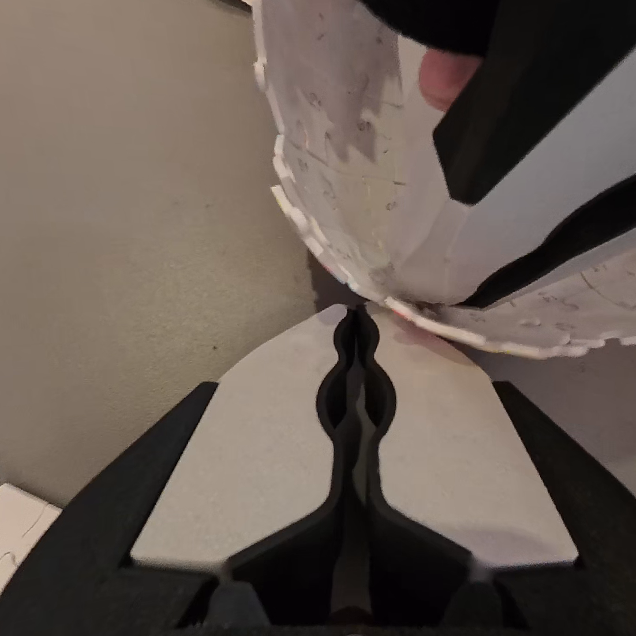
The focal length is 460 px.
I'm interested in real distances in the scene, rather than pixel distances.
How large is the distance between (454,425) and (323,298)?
7.9 cm

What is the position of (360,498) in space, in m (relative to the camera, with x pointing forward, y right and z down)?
(0.135, 0.014, 0.054)

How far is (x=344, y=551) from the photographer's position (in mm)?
131

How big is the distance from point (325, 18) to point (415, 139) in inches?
1.72

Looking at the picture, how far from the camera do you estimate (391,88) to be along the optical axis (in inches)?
4.95

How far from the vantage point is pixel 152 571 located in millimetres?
63

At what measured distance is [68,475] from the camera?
0.134 meters

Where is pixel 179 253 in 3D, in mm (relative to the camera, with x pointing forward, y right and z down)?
(154, -43, -20)

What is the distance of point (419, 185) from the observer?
0.081 m

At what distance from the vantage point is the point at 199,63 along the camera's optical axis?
17.5 centimetres

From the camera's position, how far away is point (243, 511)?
0.227ft

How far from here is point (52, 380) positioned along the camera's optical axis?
141 mm

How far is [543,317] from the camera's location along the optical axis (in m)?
0.111

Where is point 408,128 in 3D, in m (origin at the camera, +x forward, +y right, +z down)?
(0.091, 0.018, -0.036)

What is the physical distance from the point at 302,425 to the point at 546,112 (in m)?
0.061
